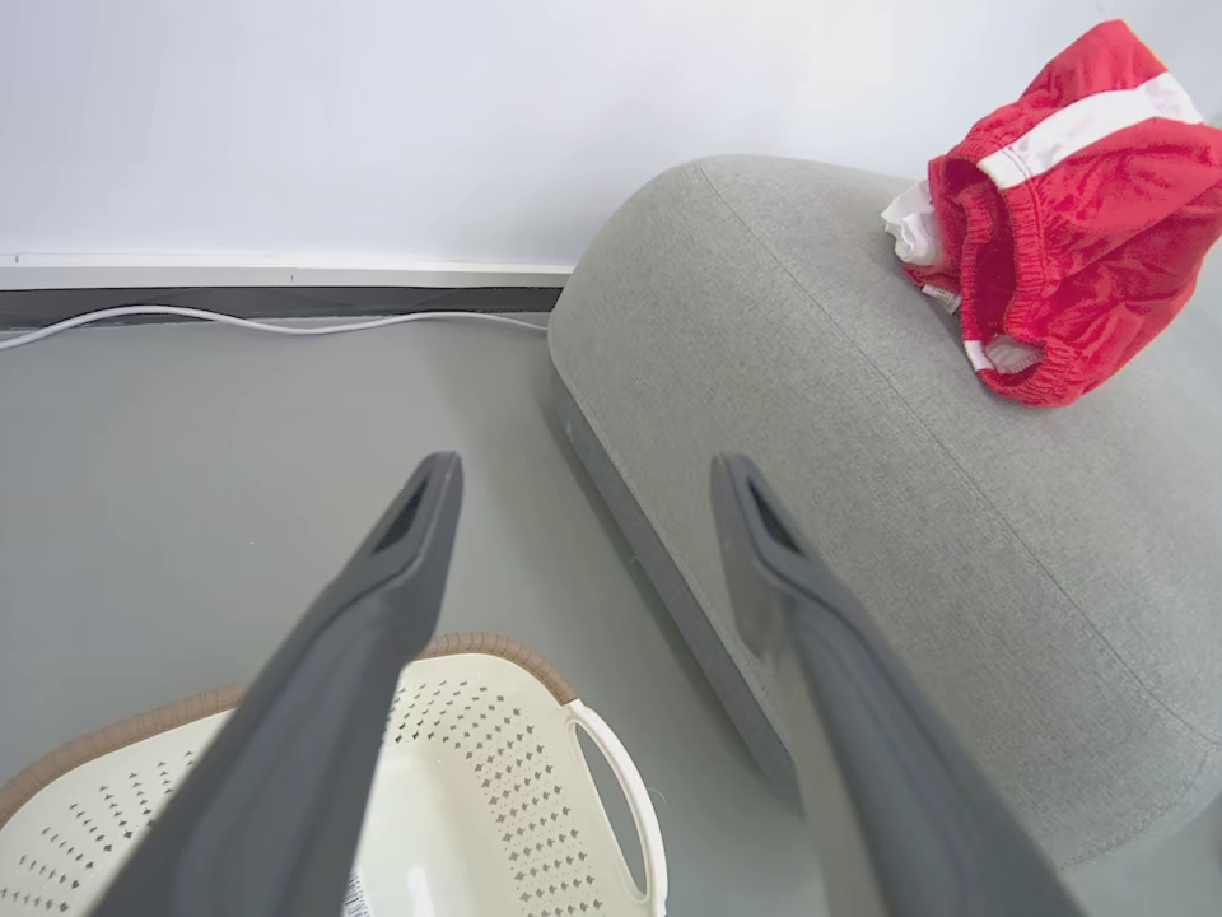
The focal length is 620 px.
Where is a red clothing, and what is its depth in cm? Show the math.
Position in the image: (1074, 217)
Opposite edges: (999, 109), (1179, 311)
Apparent size = sqrt((1179 - 999)**2 + (311 - 109)**2) = 271 px
Real size ~ 15.1 cm
Distance from the camera = focal length * real size / apparent size = 620 * 15.1 / 271 = 34.5 cm
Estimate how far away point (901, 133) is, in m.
0.735
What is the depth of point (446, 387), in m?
0.580
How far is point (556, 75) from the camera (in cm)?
48.8
